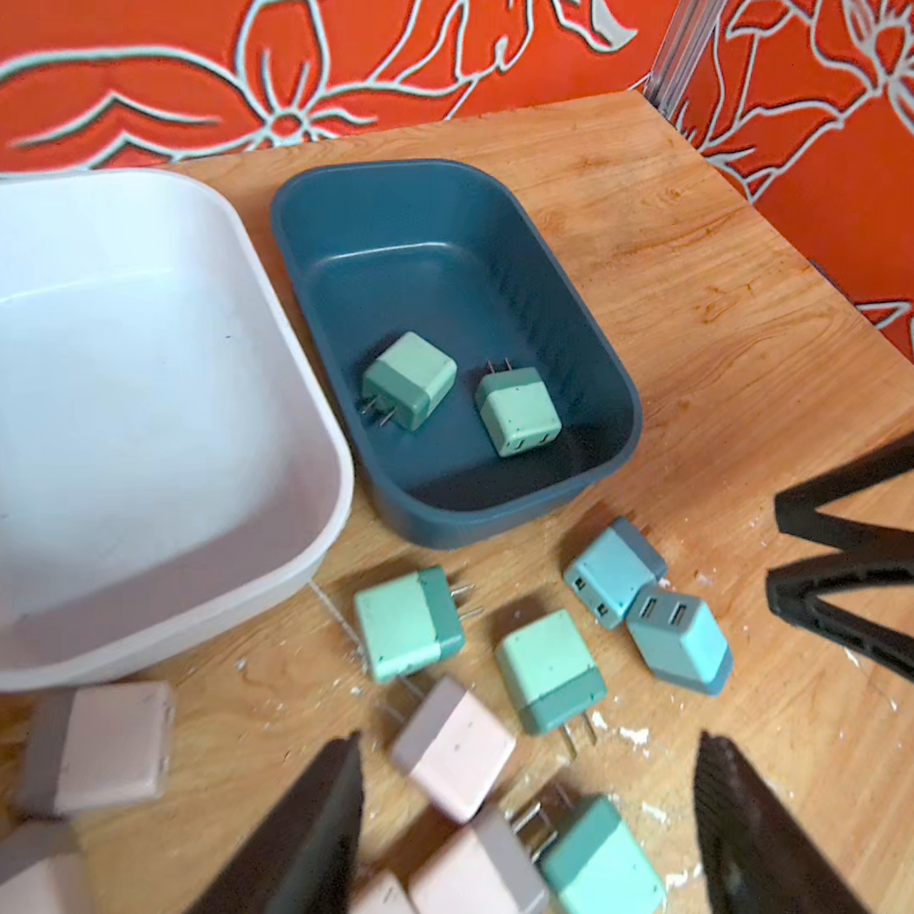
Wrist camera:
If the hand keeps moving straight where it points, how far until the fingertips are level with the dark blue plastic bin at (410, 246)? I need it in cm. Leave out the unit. 38.9
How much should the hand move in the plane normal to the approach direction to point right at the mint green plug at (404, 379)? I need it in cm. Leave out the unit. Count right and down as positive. (-6.9, 4.3)
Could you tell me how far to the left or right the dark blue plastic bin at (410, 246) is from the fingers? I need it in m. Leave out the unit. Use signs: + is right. -0.082
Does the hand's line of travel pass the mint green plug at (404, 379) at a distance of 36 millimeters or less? No
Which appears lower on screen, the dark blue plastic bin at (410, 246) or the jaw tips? The jaw tips
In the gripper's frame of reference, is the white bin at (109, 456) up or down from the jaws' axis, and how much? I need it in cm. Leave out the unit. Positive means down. 5.9
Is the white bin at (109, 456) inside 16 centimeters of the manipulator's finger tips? No
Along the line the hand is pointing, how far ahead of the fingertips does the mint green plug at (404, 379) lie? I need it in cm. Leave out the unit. 26.3
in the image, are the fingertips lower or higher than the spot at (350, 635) Lower
